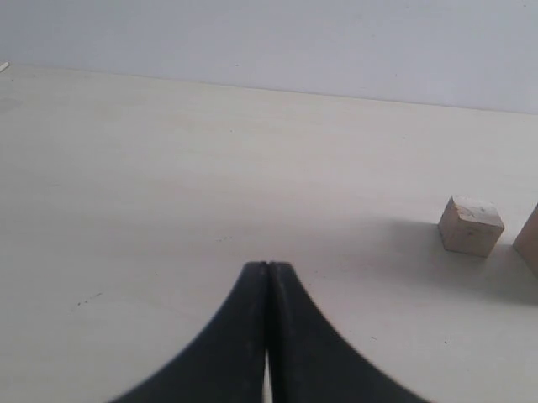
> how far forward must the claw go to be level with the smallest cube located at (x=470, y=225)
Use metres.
Estimated 0.239 metres.
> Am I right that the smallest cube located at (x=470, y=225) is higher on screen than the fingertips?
Yes.
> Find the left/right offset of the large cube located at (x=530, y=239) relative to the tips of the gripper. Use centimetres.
It comes to 24.4 centimetres right.
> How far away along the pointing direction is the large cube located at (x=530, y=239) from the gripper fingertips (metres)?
0.247 metres forward.
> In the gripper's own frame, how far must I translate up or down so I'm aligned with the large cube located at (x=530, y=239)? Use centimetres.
The gripper's vertical error to the large cube located at (x=530, y=239), expressed in its own frame, is 11.6 centimetres down.
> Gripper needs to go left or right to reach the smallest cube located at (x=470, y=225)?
I'd say right.
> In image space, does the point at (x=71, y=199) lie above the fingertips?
Yes.
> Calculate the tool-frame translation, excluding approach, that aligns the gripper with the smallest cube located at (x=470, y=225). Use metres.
It's 0.182 metres right and 0.097 metres down in the gripper's frame.
